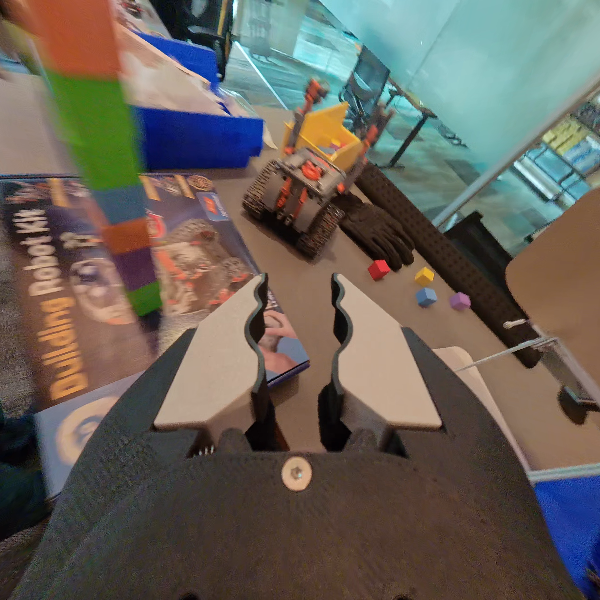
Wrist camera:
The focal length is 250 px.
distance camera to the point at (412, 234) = 23.3in
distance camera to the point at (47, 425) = 7.3in
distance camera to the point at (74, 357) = 8.3in
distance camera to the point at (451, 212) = 75.6in
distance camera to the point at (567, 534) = 10.7in
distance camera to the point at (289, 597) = 1.4in
